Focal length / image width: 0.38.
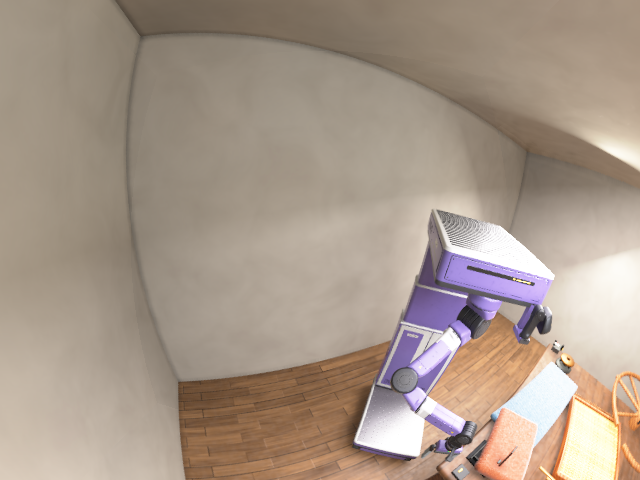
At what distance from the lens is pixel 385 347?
2.506m

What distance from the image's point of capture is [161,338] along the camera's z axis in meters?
1.478

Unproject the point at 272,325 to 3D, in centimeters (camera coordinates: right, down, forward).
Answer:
(-38.3, 69.0, 183.5)

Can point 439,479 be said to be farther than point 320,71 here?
No

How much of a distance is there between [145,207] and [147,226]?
0.388 ft

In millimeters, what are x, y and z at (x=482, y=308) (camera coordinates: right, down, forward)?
(603, 254, 728)

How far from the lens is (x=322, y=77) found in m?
1.265

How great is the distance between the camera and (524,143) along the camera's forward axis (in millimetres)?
2181

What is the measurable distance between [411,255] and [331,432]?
1733 mm

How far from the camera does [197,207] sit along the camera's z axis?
1.288 metres

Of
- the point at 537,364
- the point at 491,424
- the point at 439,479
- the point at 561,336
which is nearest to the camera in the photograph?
the point at 439,479

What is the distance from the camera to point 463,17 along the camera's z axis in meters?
0.538

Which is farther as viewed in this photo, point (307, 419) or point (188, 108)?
point (307, 419)

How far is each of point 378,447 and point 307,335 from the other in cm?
114.6

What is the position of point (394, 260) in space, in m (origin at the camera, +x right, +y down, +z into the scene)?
(0.672, 0.185, 2.098)

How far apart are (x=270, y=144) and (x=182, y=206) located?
2.088ft

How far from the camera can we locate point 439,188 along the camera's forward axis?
2.004 meters

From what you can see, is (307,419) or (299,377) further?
(299,377)

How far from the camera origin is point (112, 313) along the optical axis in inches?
31.07

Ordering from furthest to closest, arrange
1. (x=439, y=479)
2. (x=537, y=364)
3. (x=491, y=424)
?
(x=537, y=364), (x=491, y=424), (x=439, y=479)

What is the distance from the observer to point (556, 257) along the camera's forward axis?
2272mm

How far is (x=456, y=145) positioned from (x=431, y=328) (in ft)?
5.420

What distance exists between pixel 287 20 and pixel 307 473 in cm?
276.9
